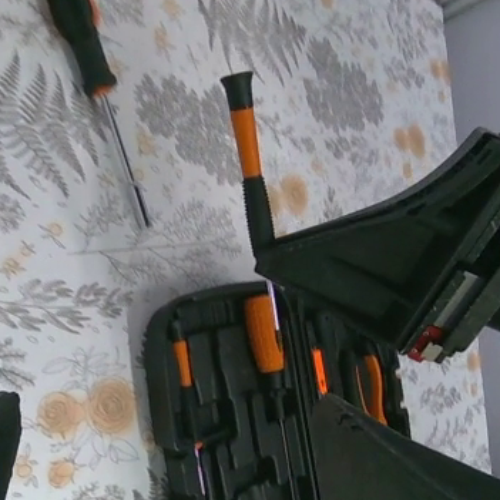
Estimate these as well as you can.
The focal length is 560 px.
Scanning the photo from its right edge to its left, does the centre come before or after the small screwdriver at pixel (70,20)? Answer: before
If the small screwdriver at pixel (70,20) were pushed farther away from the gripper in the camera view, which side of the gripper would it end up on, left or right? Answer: left
